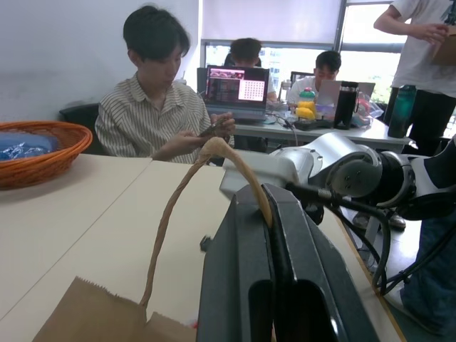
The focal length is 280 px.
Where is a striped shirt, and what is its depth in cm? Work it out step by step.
Pixel: (132, 127)
Endpoints: (97, 136), (194, 92)
Size in the image = sqrt((194 - 97)**2 + (136 - 92)**2) = 107 px
Physical size ~ 38.6 cm
Distance from the camera = focal length * physical size / size in the image = 280 * 38.6 / 107 = 101.0 cm
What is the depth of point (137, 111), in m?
0.959
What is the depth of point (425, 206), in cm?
32.2
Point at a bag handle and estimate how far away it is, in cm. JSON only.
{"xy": [212, 147], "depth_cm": 9.3}
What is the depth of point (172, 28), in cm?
86.0
